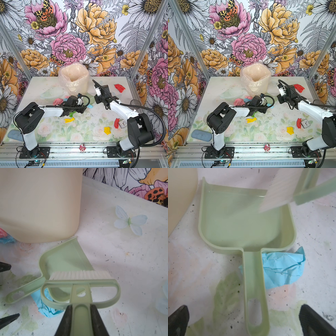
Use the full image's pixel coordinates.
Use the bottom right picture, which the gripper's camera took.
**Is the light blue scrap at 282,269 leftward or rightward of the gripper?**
right

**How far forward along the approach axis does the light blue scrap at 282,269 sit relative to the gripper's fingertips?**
About 0.048 metres.

